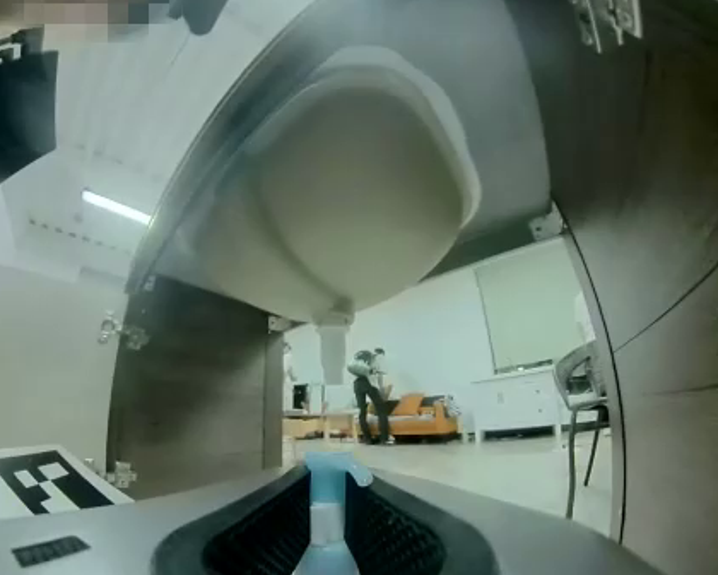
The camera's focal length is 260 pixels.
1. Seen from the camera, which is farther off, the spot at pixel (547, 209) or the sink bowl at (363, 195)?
spot at pixel (547, 209)
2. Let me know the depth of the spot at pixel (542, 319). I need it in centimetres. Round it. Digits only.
332
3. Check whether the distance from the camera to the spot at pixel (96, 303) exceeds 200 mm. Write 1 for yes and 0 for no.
1
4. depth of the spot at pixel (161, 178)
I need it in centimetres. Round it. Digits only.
241
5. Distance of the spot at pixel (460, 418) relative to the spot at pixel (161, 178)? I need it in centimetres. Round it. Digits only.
486
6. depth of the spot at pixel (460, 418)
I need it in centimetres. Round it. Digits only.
323
